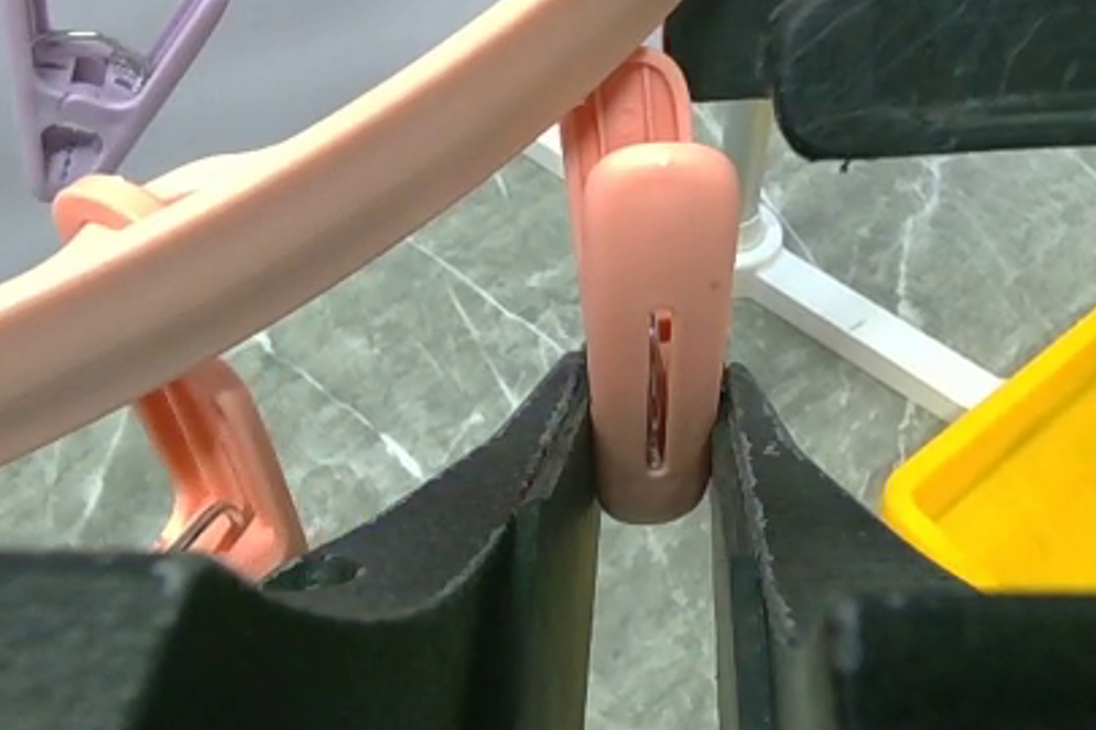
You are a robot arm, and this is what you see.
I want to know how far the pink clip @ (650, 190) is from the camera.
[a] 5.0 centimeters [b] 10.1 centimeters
b
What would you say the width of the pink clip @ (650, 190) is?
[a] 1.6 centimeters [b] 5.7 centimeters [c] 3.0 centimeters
a
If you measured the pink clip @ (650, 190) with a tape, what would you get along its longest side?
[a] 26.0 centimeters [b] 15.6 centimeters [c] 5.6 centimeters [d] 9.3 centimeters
c
